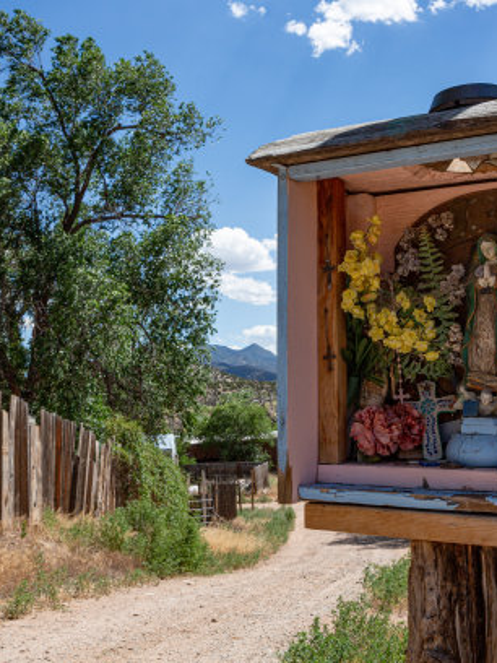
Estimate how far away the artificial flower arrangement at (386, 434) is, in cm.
290.2
